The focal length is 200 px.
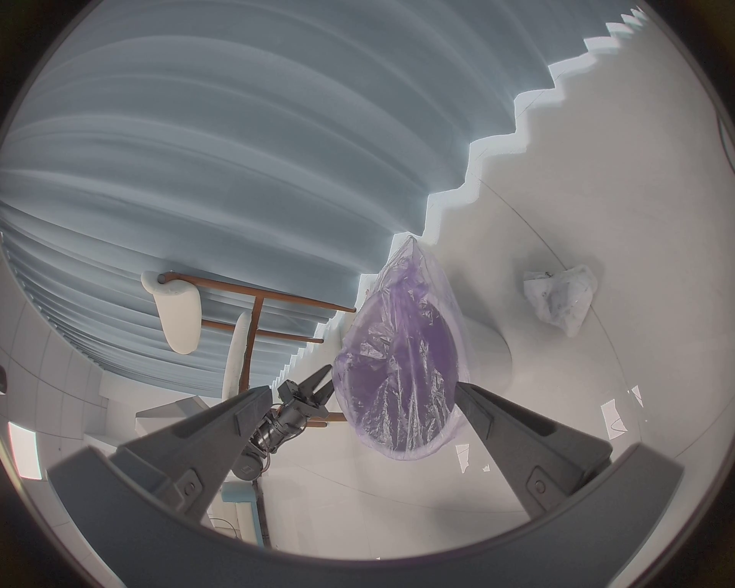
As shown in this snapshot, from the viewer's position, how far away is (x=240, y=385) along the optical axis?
43.4 cm

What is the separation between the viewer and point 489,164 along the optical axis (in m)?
0.41

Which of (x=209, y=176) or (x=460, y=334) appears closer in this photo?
(x=460, y=334)

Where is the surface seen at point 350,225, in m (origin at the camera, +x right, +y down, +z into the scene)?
(-0.052, -0.213, 0.598)

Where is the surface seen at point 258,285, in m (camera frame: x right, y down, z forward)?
(-0.361, -0.029, 0.613)

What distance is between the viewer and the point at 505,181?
0.37 meters

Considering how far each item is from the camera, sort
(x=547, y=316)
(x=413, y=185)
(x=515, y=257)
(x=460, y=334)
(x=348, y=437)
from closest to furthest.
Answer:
(x=460, y=334) → (x=547, y=316) → (x=515, y=257) → (x=413, y=185) → (x=348, y=437)

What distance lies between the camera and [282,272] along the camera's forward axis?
0.64m

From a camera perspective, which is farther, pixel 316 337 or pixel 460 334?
pixel 316 337

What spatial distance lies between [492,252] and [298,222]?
0.50 metres

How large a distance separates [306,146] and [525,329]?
0.57m

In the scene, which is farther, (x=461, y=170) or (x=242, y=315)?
(x=242, y=315)

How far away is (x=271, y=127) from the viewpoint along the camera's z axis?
0.31m

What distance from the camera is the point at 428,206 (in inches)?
22.09

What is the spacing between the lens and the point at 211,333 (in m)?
0.85

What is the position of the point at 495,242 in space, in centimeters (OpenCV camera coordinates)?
(28.4, -11.3, 38.5)

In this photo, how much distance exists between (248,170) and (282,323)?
27.79 inches

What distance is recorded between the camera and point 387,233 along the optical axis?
2.195 feet

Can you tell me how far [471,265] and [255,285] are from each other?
658mm

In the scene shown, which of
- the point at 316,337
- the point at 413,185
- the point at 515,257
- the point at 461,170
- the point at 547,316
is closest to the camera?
the point at 547,316

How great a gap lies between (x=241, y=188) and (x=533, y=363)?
2.481 ft

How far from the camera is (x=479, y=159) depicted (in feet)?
1.44

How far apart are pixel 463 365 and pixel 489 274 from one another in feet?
1.00
